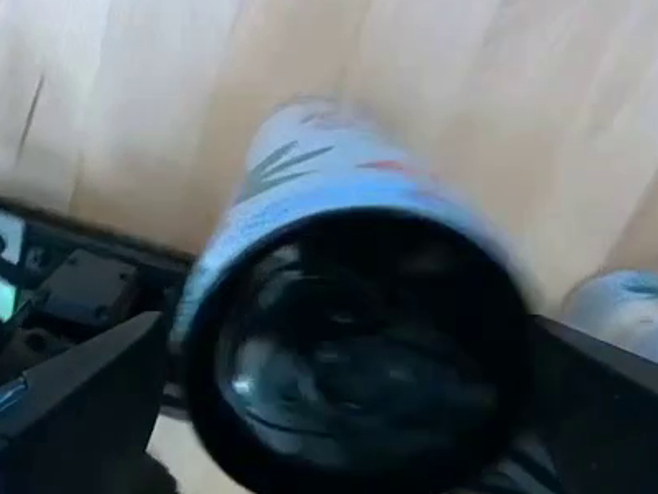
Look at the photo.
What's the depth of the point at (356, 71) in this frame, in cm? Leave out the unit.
21.8

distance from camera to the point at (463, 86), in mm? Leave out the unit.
224

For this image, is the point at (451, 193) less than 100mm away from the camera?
no

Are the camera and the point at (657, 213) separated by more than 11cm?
yes

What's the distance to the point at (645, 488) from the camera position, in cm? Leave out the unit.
7.5

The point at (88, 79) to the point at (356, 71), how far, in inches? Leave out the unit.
4.3

